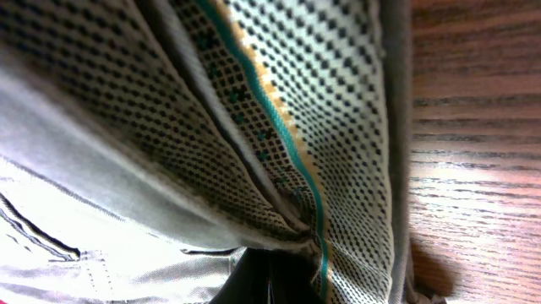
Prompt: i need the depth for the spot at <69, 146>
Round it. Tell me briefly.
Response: I'd say 7 centimeters.

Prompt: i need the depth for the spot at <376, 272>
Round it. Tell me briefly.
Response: I'd say 8 centimeters.

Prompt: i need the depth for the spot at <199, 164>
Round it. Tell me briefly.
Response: I'd say 8 centimeters.

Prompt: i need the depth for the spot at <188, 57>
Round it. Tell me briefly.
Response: I'd say 6 centimeters.

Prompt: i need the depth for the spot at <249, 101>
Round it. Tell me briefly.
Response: I'd say 7 centimeters.

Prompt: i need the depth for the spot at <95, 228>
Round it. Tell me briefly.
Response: I'd say 12 centimeters.

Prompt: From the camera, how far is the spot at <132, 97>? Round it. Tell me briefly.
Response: Approximately 7 centimeters.

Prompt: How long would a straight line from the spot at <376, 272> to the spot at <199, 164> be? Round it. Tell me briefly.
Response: It's about 6 centimeters.

